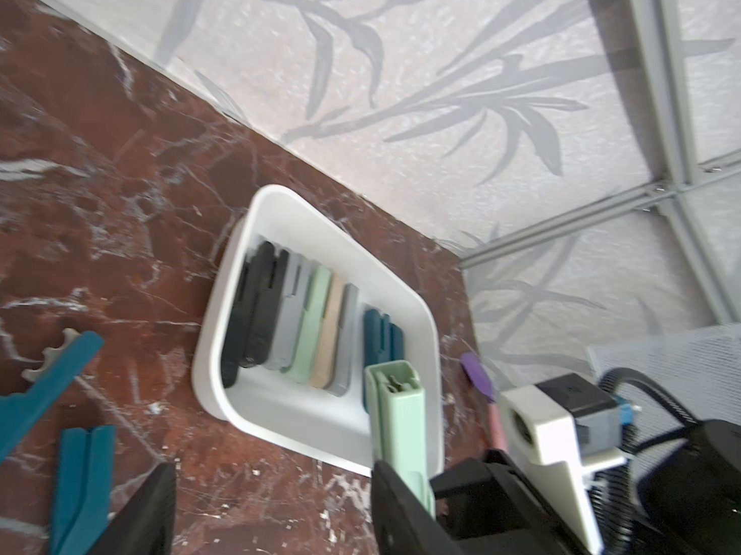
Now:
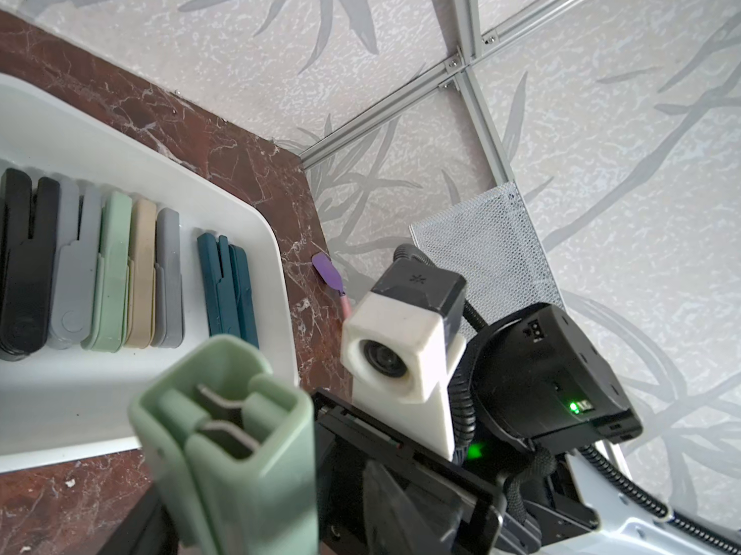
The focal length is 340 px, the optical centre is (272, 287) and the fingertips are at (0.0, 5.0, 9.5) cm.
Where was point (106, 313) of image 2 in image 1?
[302, 352]
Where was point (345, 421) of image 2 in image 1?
[509, 478]
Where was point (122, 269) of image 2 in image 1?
[316, 323]
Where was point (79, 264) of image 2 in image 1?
[292, 312]
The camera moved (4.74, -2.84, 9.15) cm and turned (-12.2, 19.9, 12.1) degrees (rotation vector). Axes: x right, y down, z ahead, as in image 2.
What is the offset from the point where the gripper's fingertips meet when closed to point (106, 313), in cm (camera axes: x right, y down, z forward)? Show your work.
In image 1: (302, 352)
Lens distortion: small
With the camera's turn undone = (302, 352) rotated by (12.2, -19.9, -12.1) degrees = (188, 284)
Parallax in x = 188 - 106 = 82 px
Pixels from centre = 188 - 272 = -84 px
Depth = (focal length * move right - pixels from centre * move ahead) / parallax = (340 * 4.74 - (-84) * 9.15) / 82 = (1611.6 - (-768.6)) / 82 = 2380.2 / 82 = 29.0 cm
Right of the camera = (x - centre x) * depth / focal length = (106 - 272) * 29.0 / 340 = -14.2 cm
Down from the camera = (y - centre y) * depth / focal length = (313 - 287) * 29.0 / 340 = 2.2 cm
Offset = (right, down, depth) - fingertips = (-14.2, 2.2, 29.0) - (0.0, 5.0, 9.5) = (-14.2, -2.8, 19.5) cm
Is that point where the fingertips would close? no
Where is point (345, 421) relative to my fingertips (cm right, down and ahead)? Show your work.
In image 1: (509, 478)
Lens distortion: small
With the camera's turn undone = (509, 478) rotated by (12.2, -19.9, -12.1) degrees = (373, 340)
Parallax in y = 340 - 421 = -81 px
Pixels from centre = 340 - 287 = 53 px
Depth = (focal length * move down - pixels from centre * move ahead) / parallax = (340 * (-2.84) - 53 * 9.15) / (-81) = (-965.6 - 484.95) / (-81) = -1450.55 / (-81) = 17.9 cm
Right of the camera: about 3.9 cm
Down from the camera: about 6.6 cm
Offset = (right, down, depth) - fingertips = (3.9, 6.6, 17.9) - (0.0, 5.0, 9.5) = (3.9, 1.6, 8.4) cm
Is that point where the fingertips would close? no
